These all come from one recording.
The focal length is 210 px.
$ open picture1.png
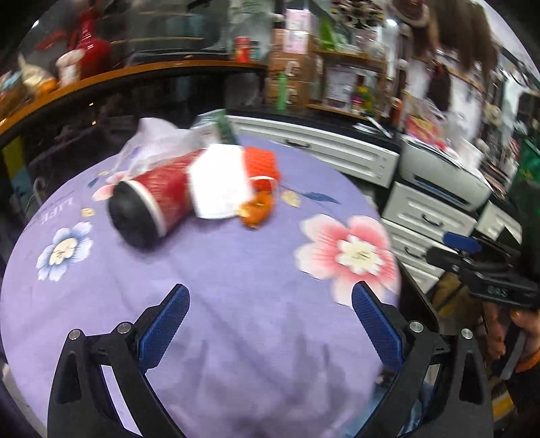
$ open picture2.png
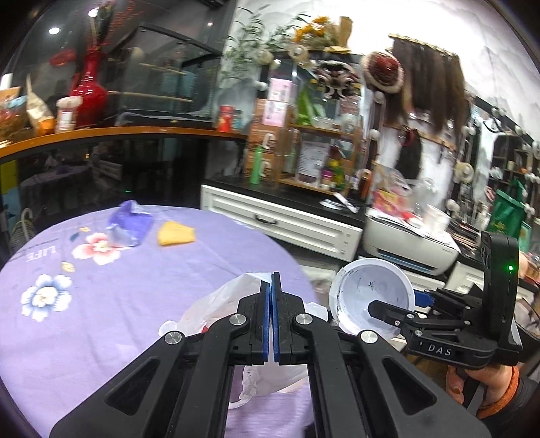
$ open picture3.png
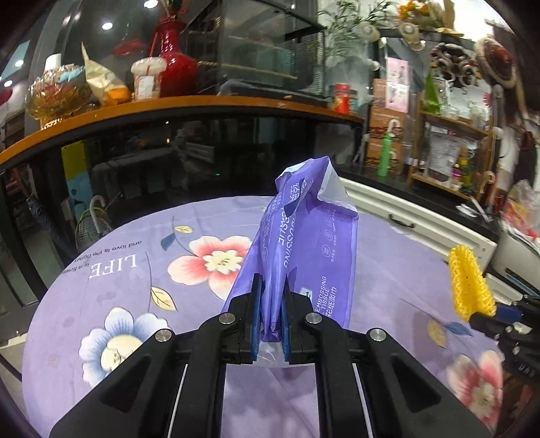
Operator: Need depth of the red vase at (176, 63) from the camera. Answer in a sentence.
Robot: The estimated depth of the red vase at (176, 63) from the camera is 518 mm.
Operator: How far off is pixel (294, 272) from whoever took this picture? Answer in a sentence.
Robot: From the lens, pixel (294, 272) is about 127 mm away.
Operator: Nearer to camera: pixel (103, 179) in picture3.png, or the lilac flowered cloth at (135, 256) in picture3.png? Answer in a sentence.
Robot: Comparing how far pixel (103, 179) in picture3.png and the lilac flowered cloth at (135, 256) in picture3.png are from the camera, the nearer is the lilac flowered cloth at (135, 256) in picture3.png.
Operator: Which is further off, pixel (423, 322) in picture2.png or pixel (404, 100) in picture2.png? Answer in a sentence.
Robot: When pixel (423, 322) in picture2.png and pixel (404, 100) in picture2.png are compared by camera distance, the farther is pixel (404, 100) in picture2.png.
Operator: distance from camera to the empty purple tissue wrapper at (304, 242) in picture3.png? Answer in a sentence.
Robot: The distance between the lens and the empty purple tissue wrapper at (304, 242) in picture3.png is 143 mm.
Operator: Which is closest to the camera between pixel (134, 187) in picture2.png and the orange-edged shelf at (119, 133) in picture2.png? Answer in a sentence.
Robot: In the depth comparison of pixel (134, 187) in picture2.png and the orange-edged shelf at (119, 133) in picture2.png, the closer one is the orange-edged shelf at (119, 133) in picture2.png.
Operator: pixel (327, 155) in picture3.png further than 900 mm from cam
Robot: Yes.
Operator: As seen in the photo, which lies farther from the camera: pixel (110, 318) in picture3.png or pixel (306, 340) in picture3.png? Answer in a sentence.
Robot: Of the two, pixel (110, 318) in picture3.png and pixel (306, 340) in picture3.png, the farther is pixel (110, 318) in picture3.png.
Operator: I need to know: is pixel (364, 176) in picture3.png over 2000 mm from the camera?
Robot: No.
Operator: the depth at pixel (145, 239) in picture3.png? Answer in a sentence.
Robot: Measured from the camera, pixel (145, 239) in picture3.png is 360 mm away.
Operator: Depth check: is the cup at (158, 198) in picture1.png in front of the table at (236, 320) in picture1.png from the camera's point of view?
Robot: No.
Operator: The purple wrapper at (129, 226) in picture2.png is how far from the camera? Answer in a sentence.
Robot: Seen from the camera, the purple wrapper at (129, 226) in picture2.png lies at a depth of 432 mm.
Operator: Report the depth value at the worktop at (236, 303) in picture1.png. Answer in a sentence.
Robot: The photo places the worktop at (236, 303) in picture1.png at a depth of 181 mm.
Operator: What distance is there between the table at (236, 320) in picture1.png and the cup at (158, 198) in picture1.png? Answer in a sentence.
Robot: In the real scene, the table at (236, 320) in picture1.png and the cup at (158, 198) in picture1.png are separated by 145 mm, point to point.
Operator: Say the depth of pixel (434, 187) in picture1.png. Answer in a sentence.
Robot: The camera sees pixel (434, 187) in picture1.png at a depth of 578 mm.
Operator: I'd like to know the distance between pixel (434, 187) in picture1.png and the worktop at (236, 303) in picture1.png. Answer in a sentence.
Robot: The distance from pixel (434, 187) in picture1.png to the worktop at (236, 303) in picture1.png is 776 mm.
